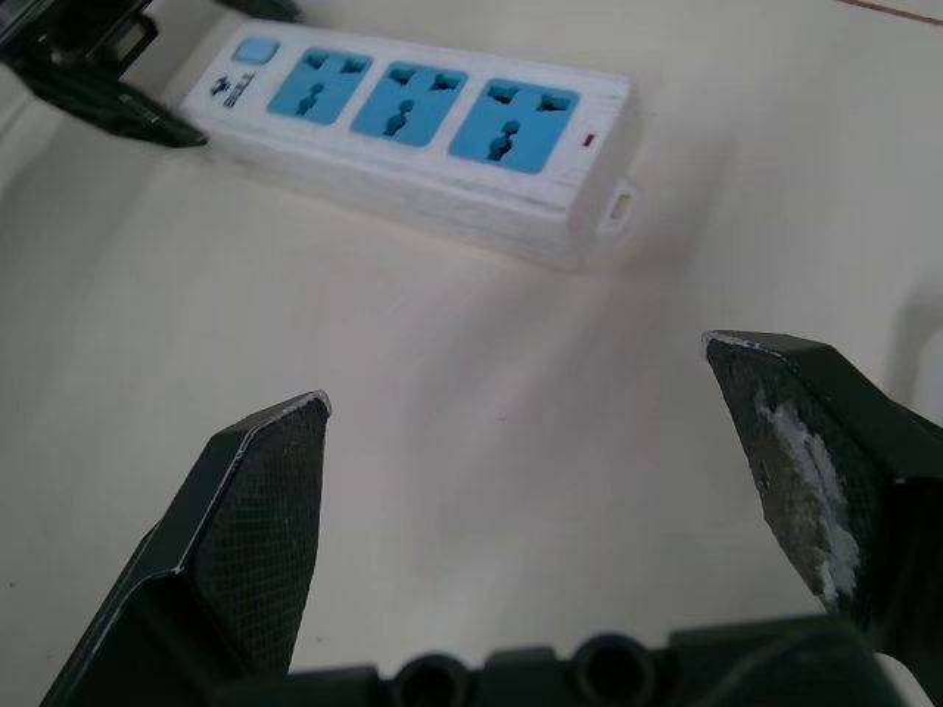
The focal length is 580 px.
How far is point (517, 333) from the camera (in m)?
0.188
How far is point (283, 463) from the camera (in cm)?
8.2
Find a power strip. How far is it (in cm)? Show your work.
Location: (492, 150)
Opposite edges: (399, 220), (427, 47)
Size in the image = sqrt((427 - 399)^2 + (220 - 47)^2) = 175 px
True size ≈ 6.1 cm
Depth = focal length * true size / size in the image = 580 * 6.1 / 175 = 20.2 cm
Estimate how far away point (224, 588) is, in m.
0.064
